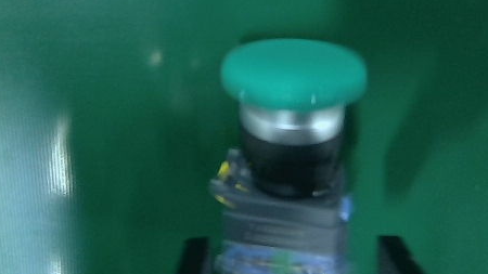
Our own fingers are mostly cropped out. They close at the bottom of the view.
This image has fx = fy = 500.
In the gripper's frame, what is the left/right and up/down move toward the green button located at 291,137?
0.2 centimeters left and 4.5 centimeters up.
